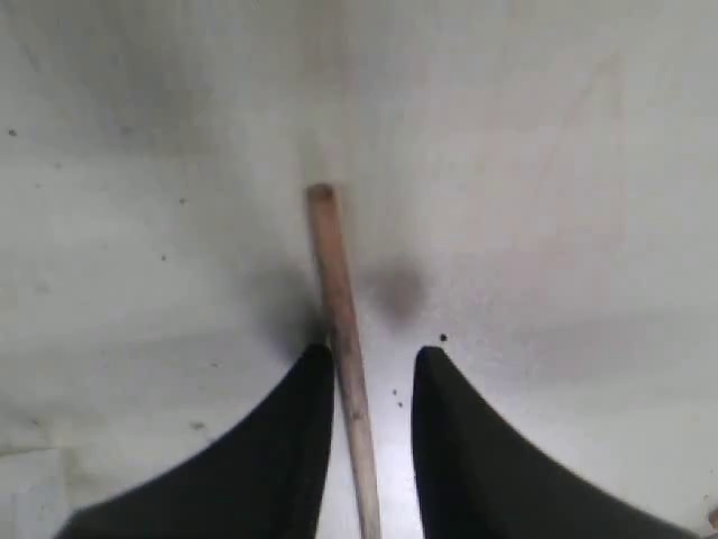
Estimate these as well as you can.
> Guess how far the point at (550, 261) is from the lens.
0.113m
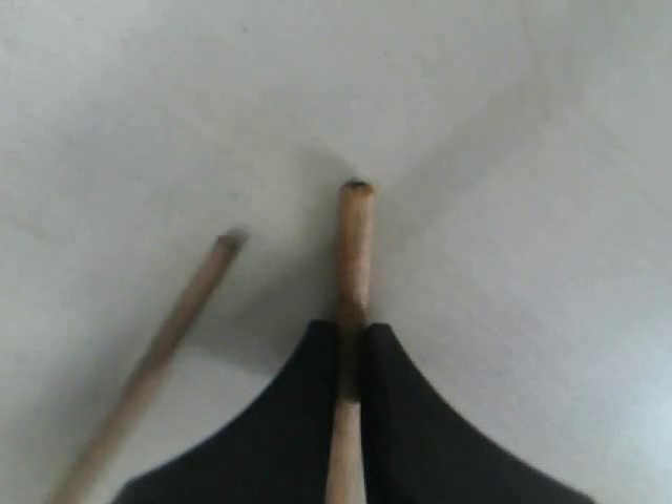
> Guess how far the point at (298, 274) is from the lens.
0.104m
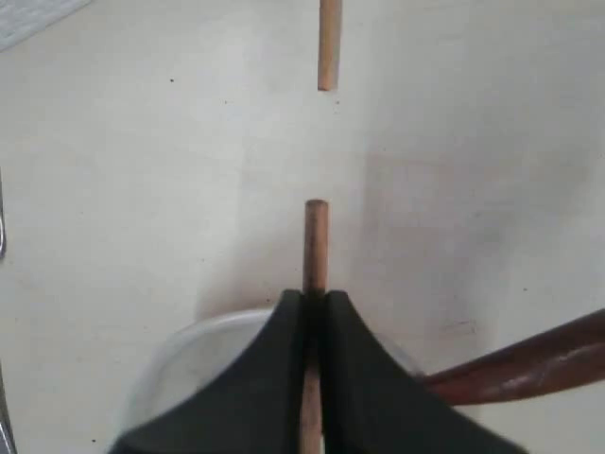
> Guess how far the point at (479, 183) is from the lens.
0.184m
